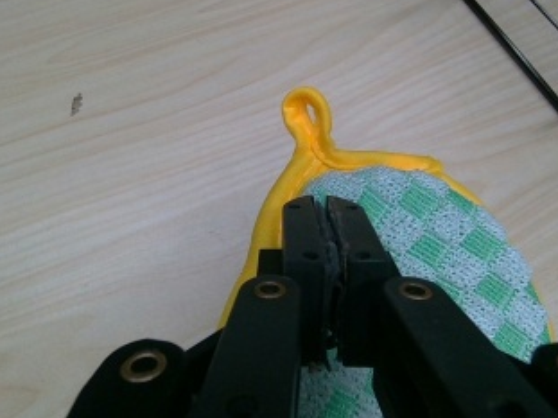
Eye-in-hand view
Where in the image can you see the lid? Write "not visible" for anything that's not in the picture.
not visible
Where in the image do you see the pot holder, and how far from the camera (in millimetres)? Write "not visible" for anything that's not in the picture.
436,244, 120 mm
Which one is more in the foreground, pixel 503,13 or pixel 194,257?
pixel 194,257
